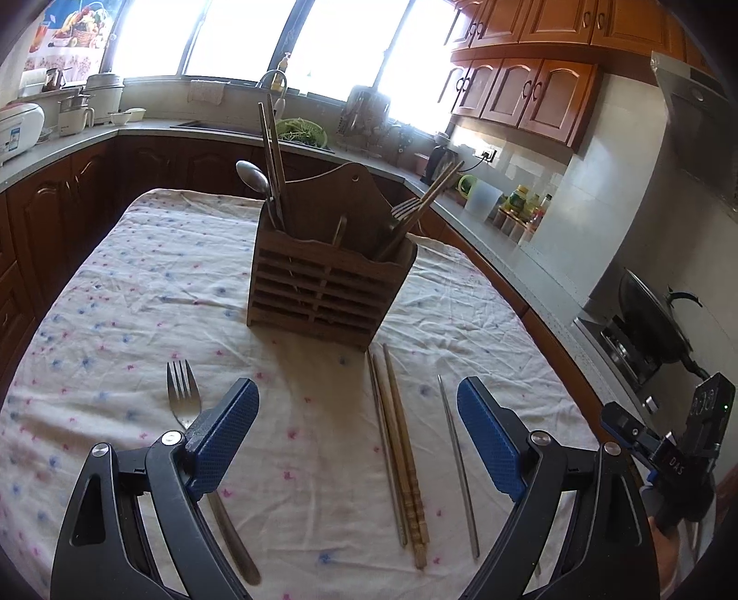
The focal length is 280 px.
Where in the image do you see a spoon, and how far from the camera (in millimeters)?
(253, 176), 204 millimeters

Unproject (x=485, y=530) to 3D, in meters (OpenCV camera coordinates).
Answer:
(0.121, 0.212, 0.181)

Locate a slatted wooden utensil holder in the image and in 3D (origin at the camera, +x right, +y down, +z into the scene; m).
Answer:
(322, 286), at (-0.031, -0.016, 0.274)

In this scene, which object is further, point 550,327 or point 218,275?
point 550,327

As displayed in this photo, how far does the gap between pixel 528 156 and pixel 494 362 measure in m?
1.34

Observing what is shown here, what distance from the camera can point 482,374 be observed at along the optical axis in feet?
1.20

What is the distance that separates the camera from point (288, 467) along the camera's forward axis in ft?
0.63

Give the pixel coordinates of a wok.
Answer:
(654, 318)

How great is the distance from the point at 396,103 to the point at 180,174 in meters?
1.46

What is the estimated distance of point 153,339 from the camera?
0.23 metres

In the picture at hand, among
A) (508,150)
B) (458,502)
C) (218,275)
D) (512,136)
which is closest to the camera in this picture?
(458,502)

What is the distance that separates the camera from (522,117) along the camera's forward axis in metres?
0.87

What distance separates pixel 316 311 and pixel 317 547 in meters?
0.22

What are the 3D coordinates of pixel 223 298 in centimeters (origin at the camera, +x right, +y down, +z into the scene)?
(-15.7, -0.6, 31.5)

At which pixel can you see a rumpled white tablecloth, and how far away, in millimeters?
(137, 286), 272 millimeters

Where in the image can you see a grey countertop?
[502,240]

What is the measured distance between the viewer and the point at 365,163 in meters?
1.24

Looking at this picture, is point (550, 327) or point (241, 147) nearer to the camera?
point (550, 327)

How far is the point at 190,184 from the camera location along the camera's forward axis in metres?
1.06

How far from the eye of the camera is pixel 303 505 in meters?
0.17

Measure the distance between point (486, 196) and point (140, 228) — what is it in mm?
1153

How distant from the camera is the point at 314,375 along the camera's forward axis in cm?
27.7
